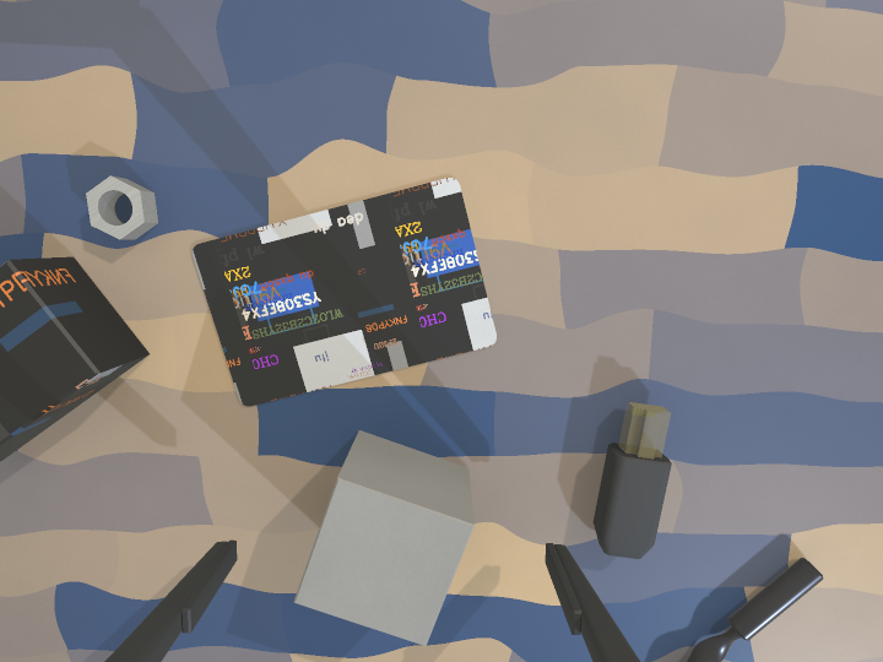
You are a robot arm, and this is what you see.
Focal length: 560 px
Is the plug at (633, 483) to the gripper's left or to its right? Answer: Right
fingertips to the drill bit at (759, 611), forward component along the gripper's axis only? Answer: 1.1 cm
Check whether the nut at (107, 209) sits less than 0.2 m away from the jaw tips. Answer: Yes
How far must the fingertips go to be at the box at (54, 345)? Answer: 11.1 cm
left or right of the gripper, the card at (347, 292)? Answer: Left
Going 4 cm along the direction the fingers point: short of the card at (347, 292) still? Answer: No
